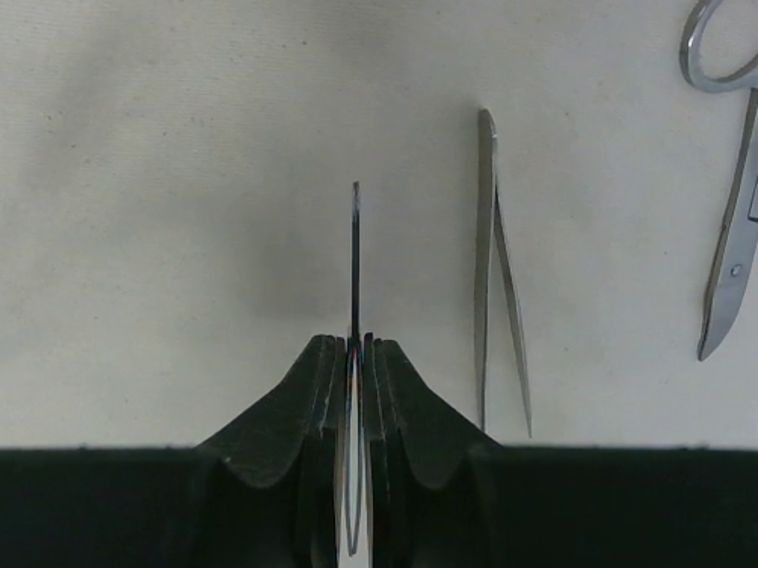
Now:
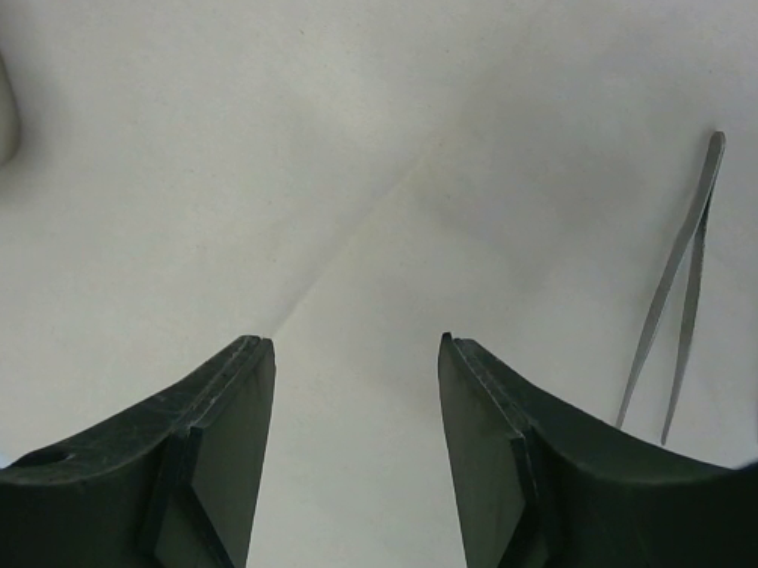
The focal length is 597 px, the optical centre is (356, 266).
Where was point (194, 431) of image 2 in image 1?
on the gripper
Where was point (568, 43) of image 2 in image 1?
[34, 18]
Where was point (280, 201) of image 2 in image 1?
out of view
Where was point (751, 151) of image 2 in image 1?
[394, 148]
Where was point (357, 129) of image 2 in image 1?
out of view
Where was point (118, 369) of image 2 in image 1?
out of view
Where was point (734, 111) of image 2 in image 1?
[354, 94]
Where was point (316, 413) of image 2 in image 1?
out of view
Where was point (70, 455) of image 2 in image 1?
on the gripper
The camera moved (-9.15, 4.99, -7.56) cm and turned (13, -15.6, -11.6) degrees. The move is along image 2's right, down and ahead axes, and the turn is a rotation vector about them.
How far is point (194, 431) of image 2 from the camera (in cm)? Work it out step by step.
Match in image 1: it moves with the camera, so can't triangulate
Depth by eye ≈ 8.5 cm
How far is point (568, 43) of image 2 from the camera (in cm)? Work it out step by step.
Match in image 1: (34, 18)
Lens distortion: small
Without the rotation = (34, 18) rotated by (-13, 15.6, 11.6) degrees = (268, 145)
Shift in x = 268 - 568 = -300 px
Pixels from centre = 268 - 356 = -88 px
Depth = (focal length · move right - pixels from centre · move ahead) / shift = (597 · (-9.15) - (-88) · (-7.56)) / (-300) = (-5462.55 - 665.28) / (-300) = -6127.83 / (-300) = 20.4 cm
